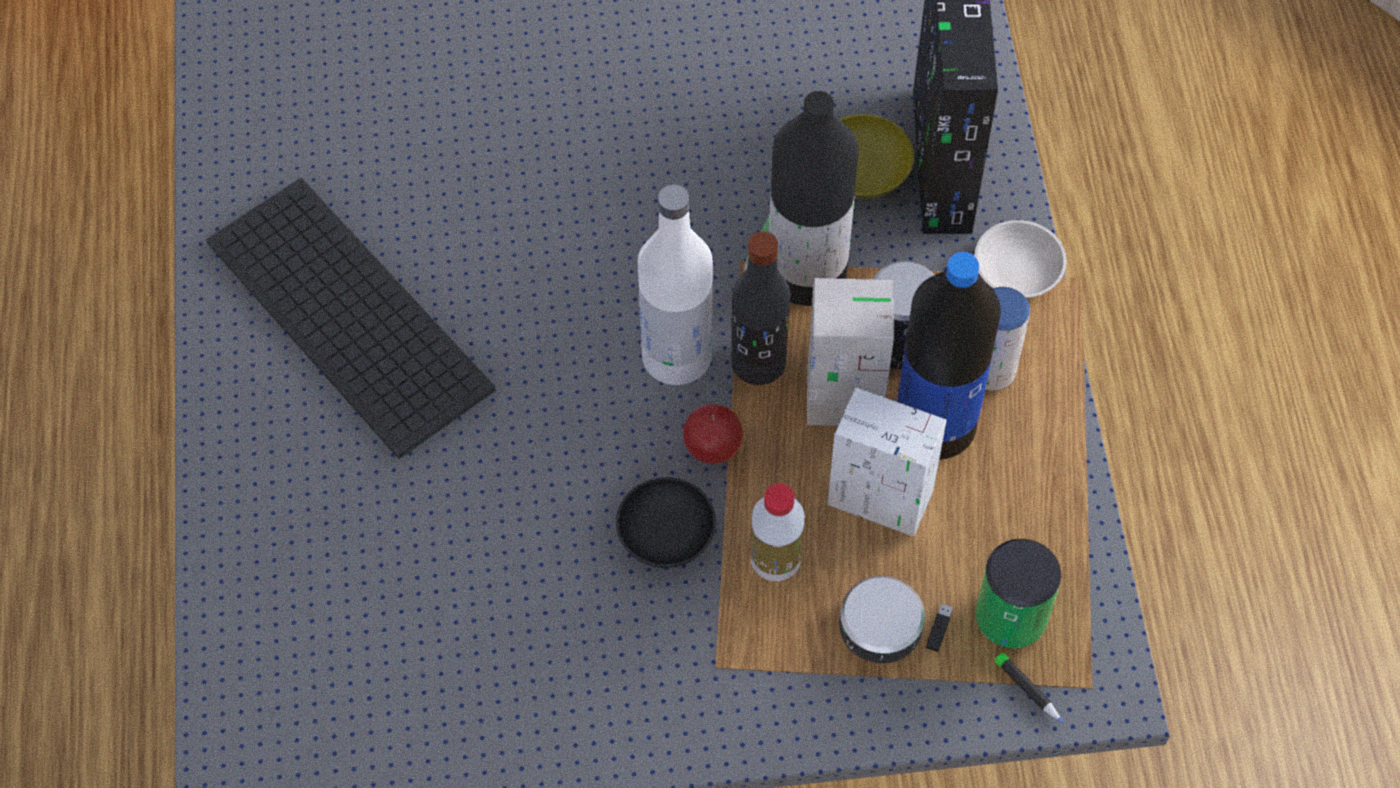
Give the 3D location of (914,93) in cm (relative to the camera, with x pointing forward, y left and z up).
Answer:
(267.2, -24.8, 34.7)

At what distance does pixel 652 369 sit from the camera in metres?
2.492

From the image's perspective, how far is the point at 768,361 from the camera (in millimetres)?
2456

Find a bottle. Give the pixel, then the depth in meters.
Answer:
[813, 196], 2.363 meters

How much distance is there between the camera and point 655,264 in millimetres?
2326

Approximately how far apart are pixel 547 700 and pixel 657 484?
0.257 metres

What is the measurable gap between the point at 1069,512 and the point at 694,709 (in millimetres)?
449

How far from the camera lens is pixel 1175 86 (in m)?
3.773

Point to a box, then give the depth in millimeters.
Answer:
(885, 461), 2296 millimeters

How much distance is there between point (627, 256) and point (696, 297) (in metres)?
0.243

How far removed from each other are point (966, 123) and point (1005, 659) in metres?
0.557

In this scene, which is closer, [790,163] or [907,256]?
[790,163]

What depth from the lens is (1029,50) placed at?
3810 mm

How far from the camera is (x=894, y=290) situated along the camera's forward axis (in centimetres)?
242.7

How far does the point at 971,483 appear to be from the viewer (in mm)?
2438

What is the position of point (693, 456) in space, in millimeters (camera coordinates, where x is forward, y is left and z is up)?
(2431, 7, -66)

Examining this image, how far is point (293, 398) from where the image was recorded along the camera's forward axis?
2493 millimetres

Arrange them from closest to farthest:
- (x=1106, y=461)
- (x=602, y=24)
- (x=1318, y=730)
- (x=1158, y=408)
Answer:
(x=1106, y=461) → (x=602, y=24) → (x=1318, y=730) → (x=1158, y=408)

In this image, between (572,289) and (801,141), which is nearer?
(801,141)
